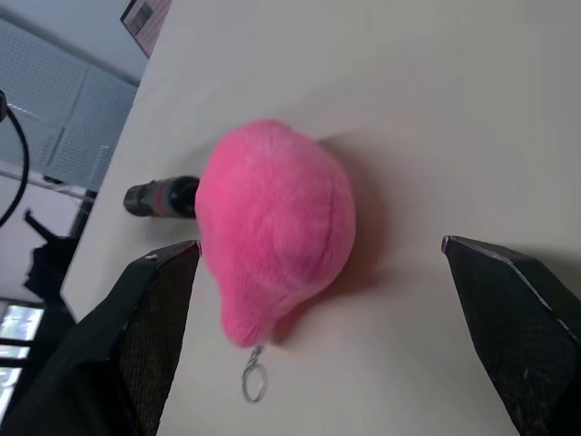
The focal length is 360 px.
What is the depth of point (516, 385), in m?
0.069
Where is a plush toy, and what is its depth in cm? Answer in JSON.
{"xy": [275, 209], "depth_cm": 12.0}
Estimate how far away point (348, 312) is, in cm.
13.1
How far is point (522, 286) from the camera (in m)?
0.067
